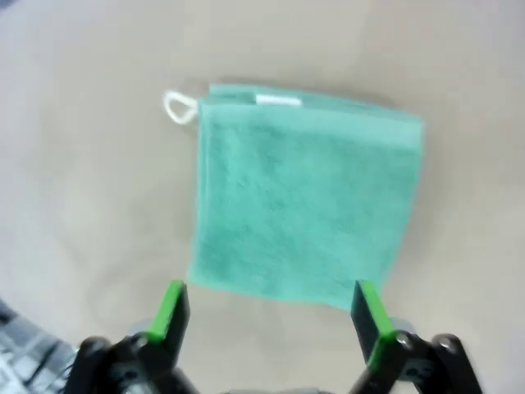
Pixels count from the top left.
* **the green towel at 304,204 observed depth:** 24.4 centimetres.
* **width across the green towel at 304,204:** 18.7 centimetres.
